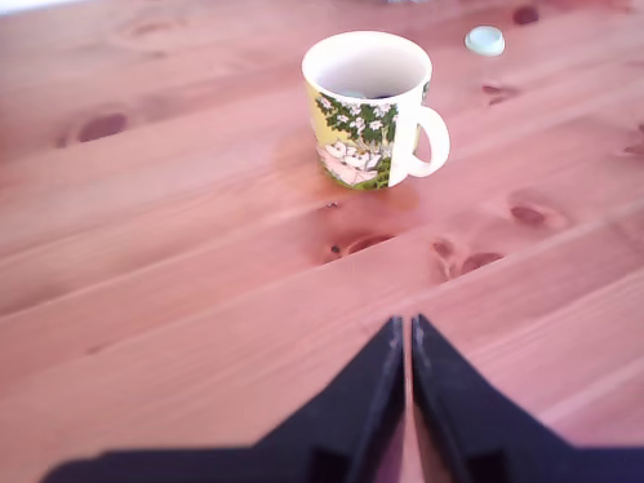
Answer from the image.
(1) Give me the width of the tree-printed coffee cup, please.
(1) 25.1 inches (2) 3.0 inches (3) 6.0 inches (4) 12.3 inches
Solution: (2)
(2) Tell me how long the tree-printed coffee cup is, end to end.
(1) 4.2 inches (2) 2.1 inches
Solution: (1)
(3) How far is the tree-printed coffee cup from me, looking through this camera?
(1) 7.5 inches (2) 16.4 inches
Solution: (2)
